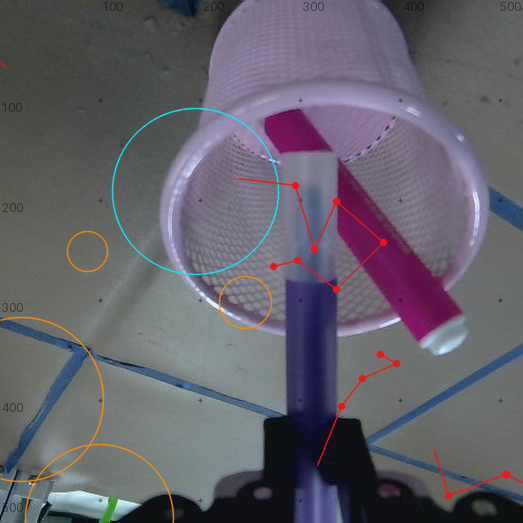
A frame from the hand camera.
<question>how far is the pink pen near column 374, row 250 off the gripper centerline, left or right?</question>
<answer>right by 1.6 centimeters</answer>
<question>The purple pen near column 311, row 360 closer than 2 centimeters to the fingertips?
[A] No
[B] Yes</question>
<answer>A</answer>
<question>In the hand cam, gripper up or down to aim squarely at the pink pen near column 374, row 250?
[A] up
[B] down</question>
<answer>A</answer>
